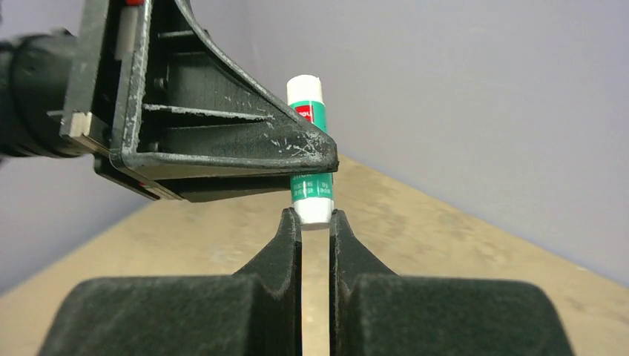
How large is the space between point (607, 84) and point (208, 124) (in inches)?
17.39

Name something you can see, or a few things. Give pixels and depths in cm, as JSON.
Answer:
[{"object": "glue stick", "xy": [311, 190], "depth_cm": 14.0}]

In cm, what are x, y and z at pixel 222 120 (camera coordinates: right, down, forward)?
(-4.2, -2.7, 13.8)

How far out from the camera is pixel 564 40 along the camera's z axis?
14.35 inches

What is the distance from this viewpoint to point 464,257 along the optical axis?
51.6 cm

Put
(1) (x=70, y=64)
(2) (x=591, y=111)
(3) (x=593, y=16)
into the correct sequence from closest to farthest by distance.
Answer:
(1) (x=70, y=64), (3) (x=593, y=16), (2) (x=591, y=111)

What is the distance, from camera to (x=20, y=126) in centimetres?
14.2

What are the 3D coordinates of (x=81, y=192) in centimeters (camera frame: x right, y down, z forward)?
(-45.2, 1.9, 60.2)

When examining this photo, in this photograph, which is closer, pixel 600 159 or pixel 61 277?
pixel 600 159

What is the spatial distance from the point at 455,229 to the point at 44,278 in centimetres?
72.0

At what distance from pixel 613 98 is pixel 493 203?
0.746 feet

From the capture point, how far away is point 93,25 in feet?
0.424

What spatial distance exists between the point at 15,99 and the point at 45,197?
0.559 meters

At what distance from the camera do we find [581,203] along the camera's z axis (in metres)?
0.446

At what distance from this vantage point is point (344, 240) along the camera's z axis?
0.361 feet

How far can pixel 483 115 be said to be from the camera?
47.6cm

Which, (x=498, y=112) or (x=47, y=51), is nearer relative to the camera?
(x=47, y=51)

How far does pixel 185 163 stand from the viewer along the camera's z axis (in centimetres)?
12.3
